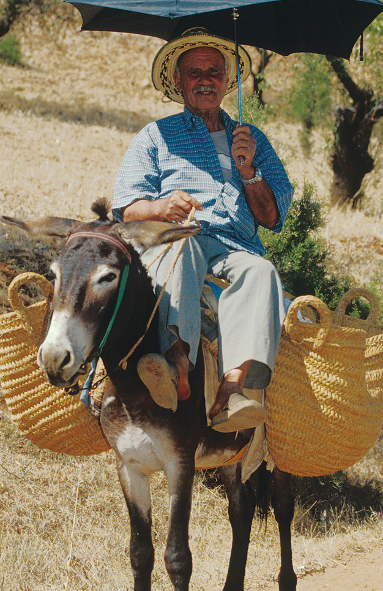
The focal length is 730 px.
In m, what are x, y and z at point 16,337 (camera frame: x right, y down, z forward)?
(-0.99, 0.23, 4.13)

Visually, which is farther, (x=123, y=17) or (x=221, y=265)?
(x=123, y=17)

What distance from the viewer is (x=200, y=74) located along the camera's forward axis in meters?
4.29

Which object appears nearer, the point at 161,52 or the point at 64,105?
the point at 161,52

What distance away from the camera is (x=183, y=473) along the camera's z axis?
3.56 meters

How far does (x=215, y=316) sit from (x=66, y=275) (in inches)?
42.6

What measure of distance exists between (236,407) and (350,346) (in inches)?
33.0

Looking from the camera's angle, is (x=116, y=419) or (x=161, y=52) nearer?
(x=116, y=419)

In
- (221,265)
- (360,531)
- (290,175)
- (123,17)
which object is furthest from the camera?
(290,175)

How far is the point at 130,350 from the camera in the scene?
11.2 feet

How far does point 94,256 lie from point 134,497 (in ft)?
4.40

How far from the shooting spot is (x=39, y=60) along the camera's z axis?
2787 cm

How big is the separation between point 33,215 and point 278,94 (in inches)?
550

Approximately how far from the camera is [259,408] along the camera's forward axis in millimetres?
3362

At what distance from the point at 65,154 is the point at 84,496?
28.6 feet

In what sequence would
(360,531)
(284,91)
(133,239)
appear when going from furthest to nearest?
1. (284,91)
2. (360,531)
3. (133,239)

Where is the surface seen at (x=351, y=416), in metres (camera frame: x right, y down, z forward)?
(0.85, 0.65, 3.91)

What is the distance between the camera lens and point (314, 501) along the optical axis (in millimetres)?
6944

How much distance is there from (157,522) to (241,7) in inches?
154

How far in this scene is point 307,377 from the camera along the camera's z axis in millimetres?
3892

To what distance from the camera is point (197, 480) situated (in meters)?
6.66

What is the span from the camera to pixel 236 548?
452 centimetres

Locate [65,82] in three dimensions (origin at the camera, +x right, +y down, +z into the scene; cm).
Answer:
(-431, -727, 2482)
